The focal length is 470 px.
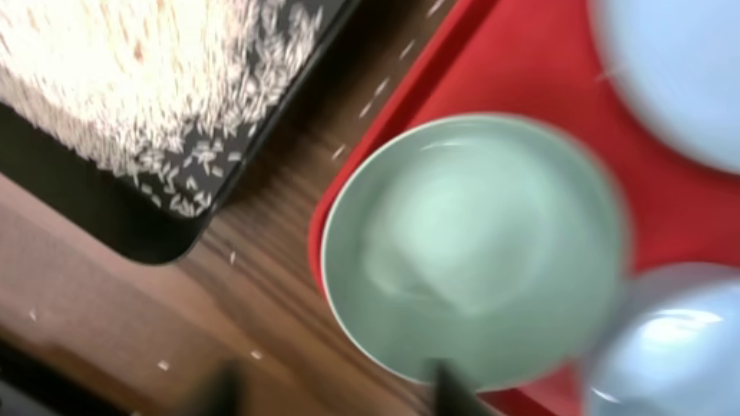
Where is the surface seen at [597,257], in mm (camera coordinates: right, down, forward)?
(98, 21, 206)

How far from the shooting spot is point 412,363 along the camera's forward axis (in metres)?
0.211

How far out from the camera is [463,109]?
0.715 feet

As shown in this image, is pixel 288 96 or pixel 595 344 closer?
pixel 288 96

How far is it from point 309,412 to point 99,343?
0.132m

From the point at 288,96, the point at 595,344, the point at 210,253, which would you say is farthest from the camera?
the point at 210,253

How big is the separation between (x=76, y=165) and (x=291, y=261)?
0.119 m

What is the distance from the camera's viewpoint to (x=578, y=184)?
0.679 feet

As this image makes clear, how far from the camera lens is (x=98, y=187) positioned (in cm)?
22.3

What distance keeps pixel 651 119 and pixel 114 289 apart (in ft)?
0.937

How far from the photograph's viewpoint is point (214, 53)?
210 millimetres

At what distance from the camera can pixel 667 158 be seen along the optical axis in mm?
222

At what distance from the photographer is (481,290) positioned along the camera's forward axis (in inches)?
9.32

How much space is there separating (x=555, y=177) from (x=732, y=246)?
0.097 meters

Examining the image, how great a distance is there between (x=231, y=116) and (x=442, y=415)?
0.596 feet

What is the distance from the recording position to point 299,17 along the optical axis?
20.7 cm

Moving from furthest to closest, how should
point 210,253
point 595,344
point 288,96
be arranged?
point 210,253, point 595,344, point 288,96

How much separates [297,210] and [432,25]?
4.25 inches

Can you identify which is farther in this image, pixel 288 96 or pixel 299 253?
pixel 299 253

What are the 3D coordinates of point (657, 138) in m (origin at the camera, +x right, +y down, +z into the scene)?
(0.130, -0.031, 0.219)

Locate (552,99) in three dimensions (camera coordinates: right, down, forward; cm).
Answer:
(8.2, -4.9, 21.6)

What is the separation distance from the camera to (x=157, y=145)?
0.734 ft

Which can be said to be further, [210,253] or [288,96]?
[210,253]
